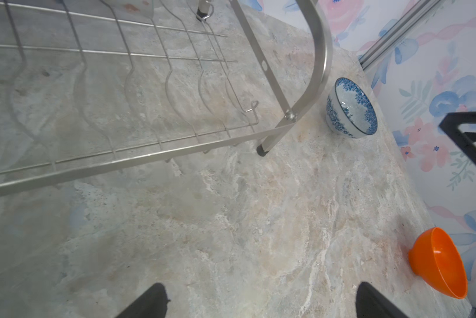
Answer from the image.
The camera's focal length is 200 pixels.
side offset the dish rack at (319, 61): right by 56 mm
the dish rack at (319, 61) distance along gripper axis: 146 mm
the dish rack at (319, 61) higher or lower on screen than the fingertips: higher
